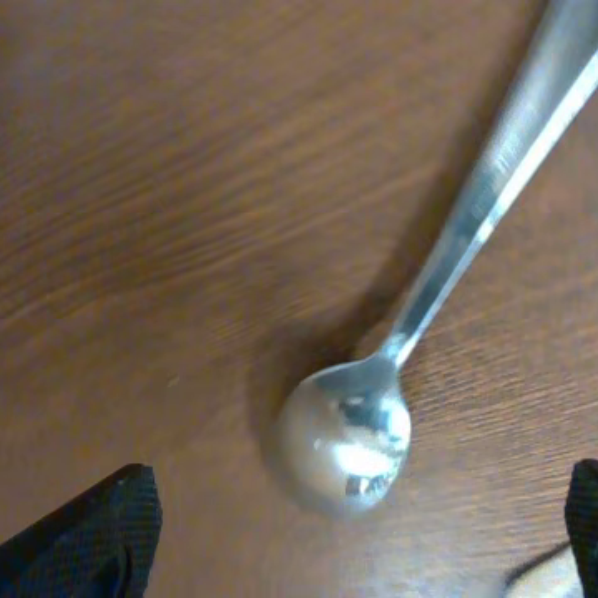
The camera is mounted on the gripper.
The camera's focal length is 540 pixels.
If this photo were flipped top-to-bottom, which side of the metal handle seen at x=585, y=30 would the metal spoon seen at x=344, y=416 be on: left or right?
left
Would the claim 'the metal handle seen at x=585, y=30 sits to the left of the metal spoon seen at x=344, y=416 from the camera's view' be a mistake?
yes
